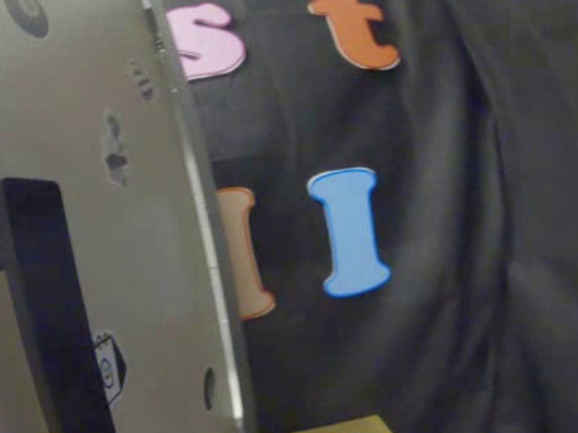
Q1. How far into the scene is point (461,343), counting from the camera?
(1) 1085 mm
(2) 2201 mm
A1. 1

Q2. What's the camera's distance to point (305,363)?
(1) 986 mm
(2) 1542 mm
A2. 1

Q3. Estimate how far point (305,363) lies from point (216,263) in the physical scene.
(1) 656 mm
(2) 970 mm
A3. 1

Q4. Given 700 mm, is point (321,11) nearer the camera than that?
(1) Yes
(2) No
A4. 2

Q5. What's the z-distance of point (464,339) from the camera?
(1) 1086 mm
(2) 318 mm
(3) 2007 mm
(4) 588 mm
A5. 1

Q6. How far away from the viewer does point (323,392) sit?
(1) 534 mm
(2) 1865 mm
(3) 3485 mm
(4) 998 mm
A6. 4

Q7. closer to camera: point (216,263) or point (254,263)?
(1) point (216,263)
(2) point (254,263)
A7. 1

